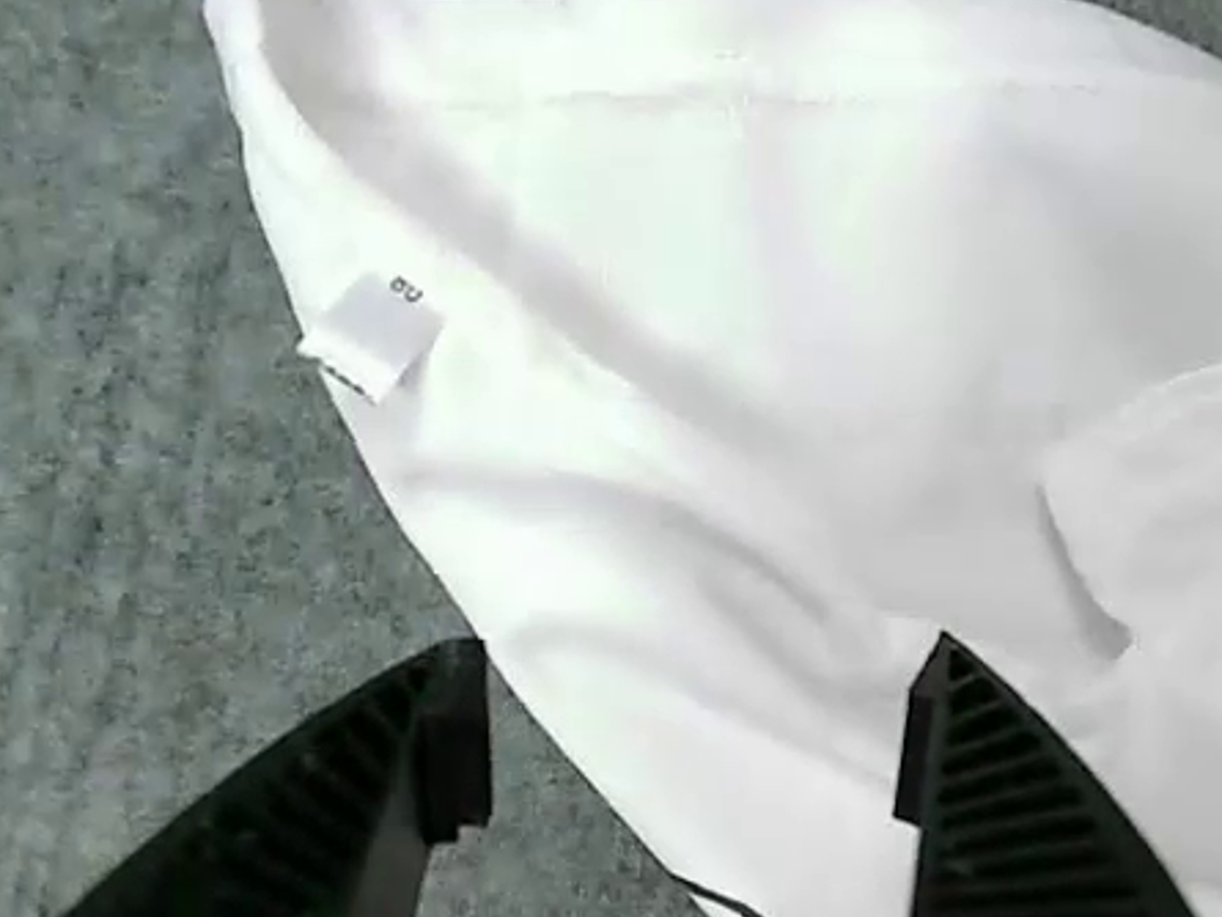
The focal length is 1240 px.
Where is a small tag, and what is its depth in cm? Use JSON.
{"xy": [380, 328], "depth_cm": 18.6}
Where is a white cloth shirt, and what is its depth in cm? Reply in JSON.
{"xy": [869, 319], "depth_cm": 18.4}
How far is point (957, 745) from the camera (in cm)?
11.0
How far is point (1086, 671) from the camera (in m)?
0.185
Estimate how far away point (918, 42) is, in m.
0.191
